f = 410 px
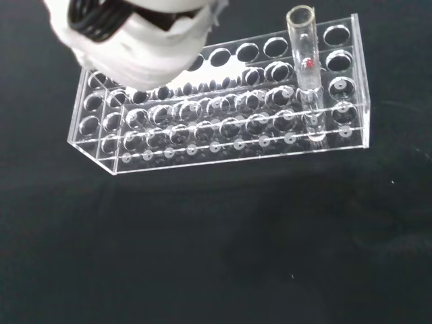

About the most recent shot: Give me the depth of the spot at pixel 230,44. 34.7 centimeters
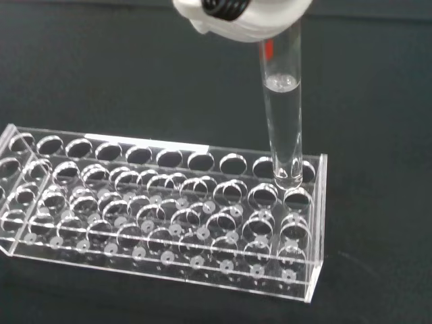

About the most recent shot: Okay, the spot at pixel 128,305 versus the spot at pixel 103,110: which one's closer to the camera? the spot at pixel 128,305
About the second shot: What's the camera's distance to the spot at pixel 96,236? 33.3 centimeters
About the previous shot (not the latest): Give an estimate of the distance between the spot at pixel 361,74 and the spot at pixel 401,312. 17.1 centimeters
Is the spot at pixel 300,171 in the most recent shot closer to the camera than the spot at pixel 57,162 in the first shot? yes
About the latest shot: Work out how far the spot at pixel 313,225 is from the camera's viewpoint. 26.9 centimeters
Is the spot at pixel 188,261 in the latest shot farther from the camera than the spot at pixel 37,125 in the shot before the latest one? no
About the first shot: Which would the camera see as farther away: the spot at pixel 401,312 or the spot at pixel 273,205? the spot at pixel 273,205
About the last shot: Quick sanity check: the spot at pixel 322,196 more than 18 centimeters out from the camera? yes
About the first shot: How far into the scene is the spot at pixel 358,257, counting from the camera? 31.5 centimeters
